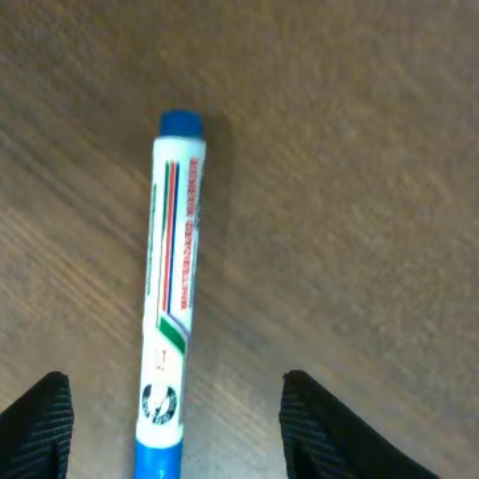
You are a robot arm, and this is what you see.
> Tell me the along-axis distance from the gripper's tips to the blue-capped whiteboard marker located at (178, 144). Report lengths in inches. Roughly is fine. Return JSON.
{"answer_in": 2}
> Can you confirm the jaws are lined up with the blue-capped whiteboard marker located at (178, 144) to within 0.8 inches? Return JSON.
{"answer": false}
